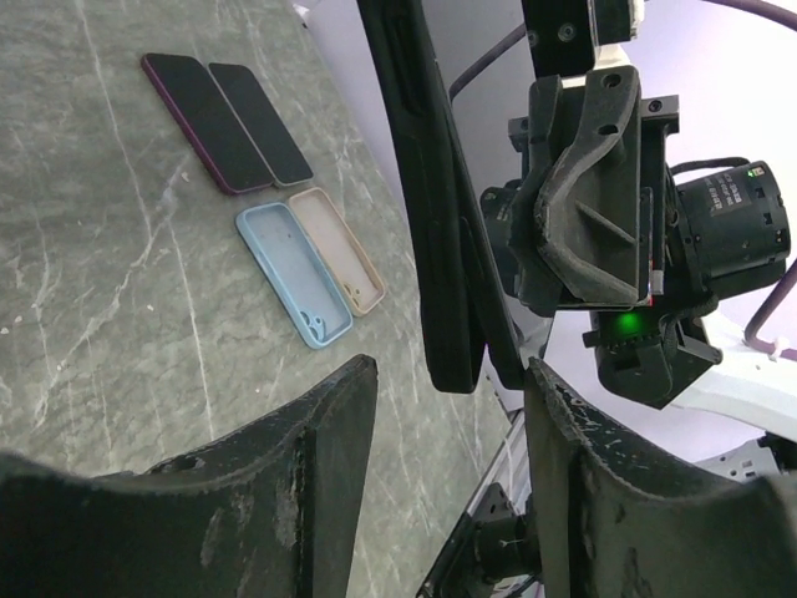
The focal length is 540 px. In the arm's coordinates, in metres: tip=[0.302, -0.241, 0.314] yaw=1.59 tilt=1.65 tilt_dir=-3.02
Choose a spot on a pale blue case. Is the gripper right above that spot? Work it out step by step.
Pale blue case: pixel (284, 252)
Spot straight below the gripper: (449, 365)
Offset right in the image: about 0.071 m, after correcting for the viewing angle (in raw pixels, the point is left of the landing spot)
Offset up in the image: about 0.334 m
Image right, in the arm's axes = (cos(yaw), sin(yaw)) = (cos(1.59), sin(1.59)) = (-0.019, 1.000)
Image up, in the arm's axes = (-sin(yaw), cos(yaw)) = (-1.000, -0.019)
Move = offset right * image right + offset up * image up = 0.071 * (-0.019, 1.000) + 0.334 * (-1.000, -0.019) = (-0.335, 0.065) m
New position = tip + move = (0.302, -0.241) + (-0.335, 0.065) = (-0.033, -0.176) m
Distance to move = sqrt((-0.335)^2 + 0.065^2) = 0.341 m
Lined up (within 0.02 m)? 0.341 >= 0.02, so no
